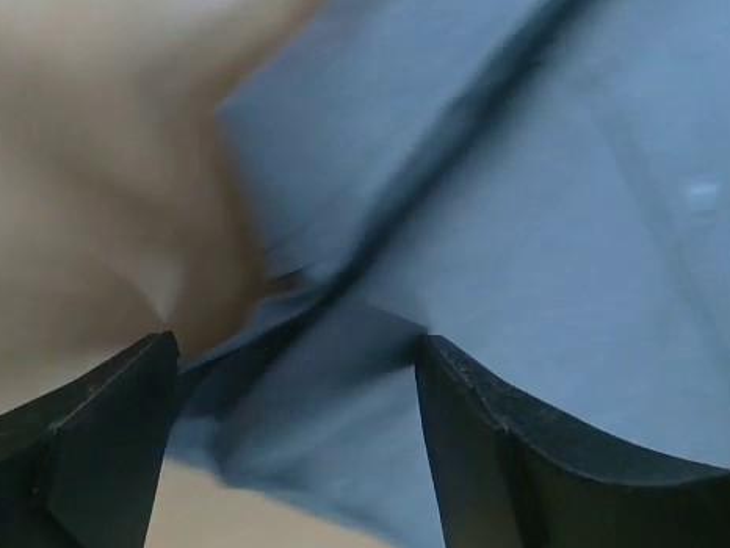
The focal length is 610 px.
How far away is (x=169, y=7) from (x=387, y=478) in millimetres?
136

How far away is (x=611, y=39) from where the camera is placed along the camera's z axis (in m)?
0.15

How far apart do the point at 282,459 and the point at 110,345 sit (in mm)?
54

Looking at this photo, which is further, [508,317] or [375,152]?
[508,317]

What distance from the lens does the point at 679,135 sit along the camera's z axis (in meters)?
0.17

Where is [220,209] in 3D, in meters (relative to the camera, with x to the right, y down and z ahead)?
(-0.034, -0.015, 0.143)

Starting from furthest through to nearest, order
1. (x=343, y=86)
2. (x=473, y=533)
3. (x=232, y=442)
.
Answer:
(x=232, y=442)
(x=343, y=86)
(x=473, y=533)

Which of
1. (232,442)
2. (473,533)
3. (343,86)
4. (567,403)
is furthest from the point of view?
(567,403)

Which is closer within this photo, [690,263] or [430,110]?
[430,110]

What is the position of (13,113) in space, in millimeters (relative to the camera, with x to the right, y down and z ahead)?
(-70, -32, 116)

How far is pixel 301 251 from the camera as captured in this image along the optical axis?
13.9cm

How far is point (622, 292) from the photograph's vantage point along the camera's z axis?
0.19m

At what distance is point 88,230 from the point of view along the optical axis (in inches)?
5.15

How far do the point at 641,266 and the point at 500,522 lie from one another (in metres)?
0.12

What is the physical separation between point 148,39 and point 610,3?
105mm

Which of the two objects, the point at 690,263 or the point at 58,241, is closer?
the point at 58,241

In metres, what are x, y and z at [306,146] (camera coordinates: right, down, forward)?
(-0.013, -0.027, 0.131)

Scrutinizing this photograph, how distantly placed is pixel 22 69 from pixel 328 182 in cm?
6.5

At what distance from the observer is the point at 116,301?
140 millimetres

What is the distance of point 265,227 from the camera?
136 mm

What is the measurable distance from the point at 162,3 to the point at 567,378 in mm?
151

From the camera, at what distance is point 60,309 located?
0.14 metres

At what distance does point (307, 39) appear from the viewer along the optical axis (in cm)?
12.6
